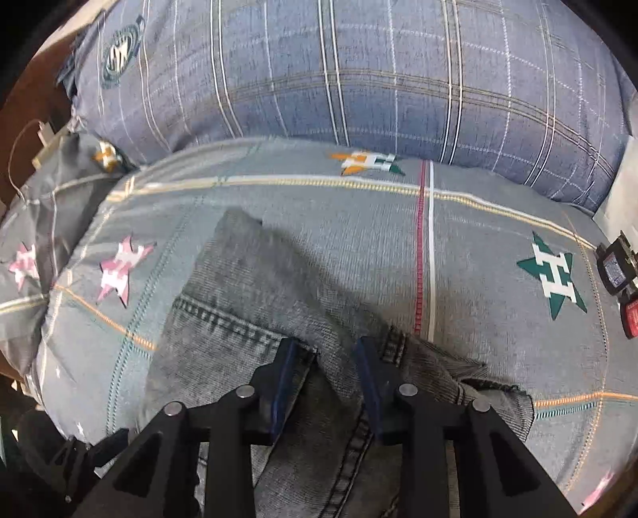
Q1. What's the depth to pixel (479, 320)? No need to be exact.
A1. Pixel (479, 320) sits 16 centimetres from the camera.

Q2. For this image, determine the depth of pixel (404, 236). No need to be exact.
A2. In camera coordinates, pixel (404, 236) has a depth of 20 centimetres.

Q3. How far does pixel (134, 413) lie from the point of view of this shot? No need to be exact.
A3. In camera coordinates, pixel (134, 413) has a depth of 14 centimetres.

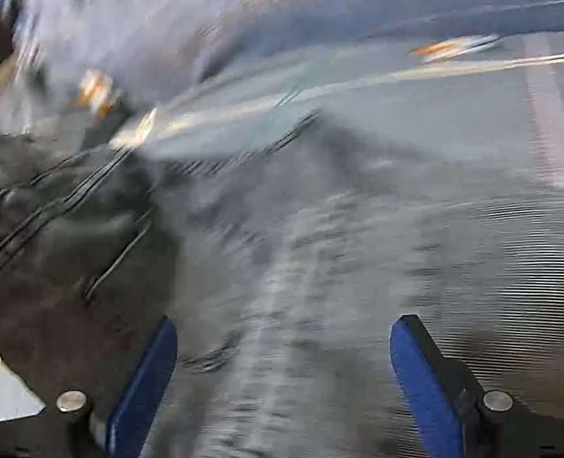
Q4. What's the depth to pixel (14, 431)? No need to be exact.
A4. Pixel (14, 431) sits 6 centimetres from the camera.

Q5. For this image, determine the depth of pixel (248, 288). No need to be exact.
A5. In camera coordinates, pixel (248, 288) has a depth of 24 centimetres.

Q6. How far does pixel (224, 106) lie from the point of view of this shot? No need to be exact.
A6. In camera coordinates, pixel (224, 106) has a depth of 44 centimetres.

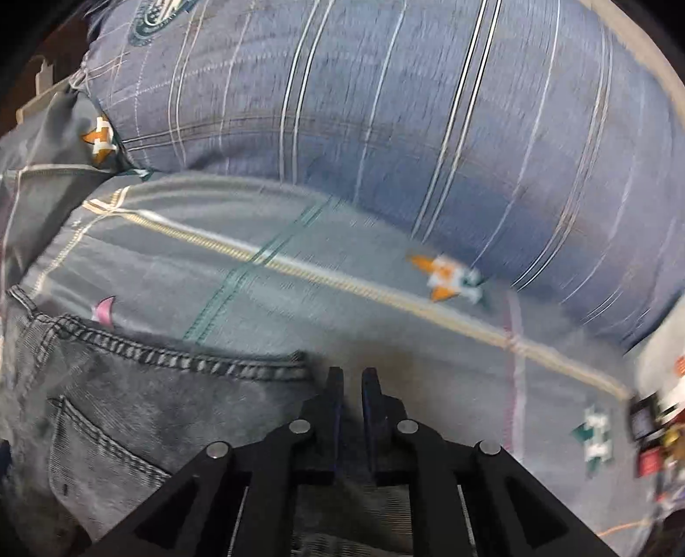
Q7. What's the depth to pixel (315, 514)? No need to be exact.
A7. Pixel (315, 514) sits 9 centimetres from the camera.

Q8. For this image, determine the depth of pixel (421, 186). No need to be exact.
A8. In camera coordinates, pixel (421, 186) has a depth of 25 centimetres.

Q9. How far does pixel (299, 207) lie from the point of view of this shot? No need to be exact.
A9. In camera coordinates, pixel (299, 207) has a depth of 26 centimetres.

